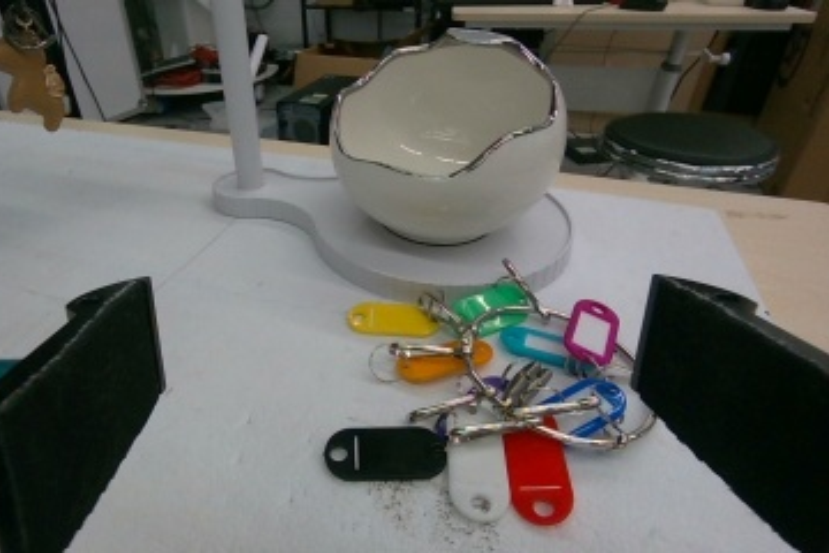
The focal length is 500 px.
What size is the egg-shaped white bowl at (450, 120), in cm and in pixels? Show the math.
Physical size ≈ 12.7 cm
Edges: (360, 206), (544, 67)
Size in pixels = √((544 − 360)² + (206 − 67)²) = 231 px
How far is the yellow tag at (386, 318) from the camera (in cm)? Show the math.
Physical size ≈ 4.7 cm
Edges: (348, 316), (438, 322)
Size in pixels = √((438 − 348)² + (322 − 316)²) = 90 px
Distance from the camera = focal length × physical size ÷ size in pixels = 500 × 4.7 ÷ 90 = 26.1 cm
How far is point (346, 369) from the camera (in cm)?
23.7
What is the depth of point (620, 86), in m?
2.104
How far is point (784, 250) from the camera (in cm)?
31.9
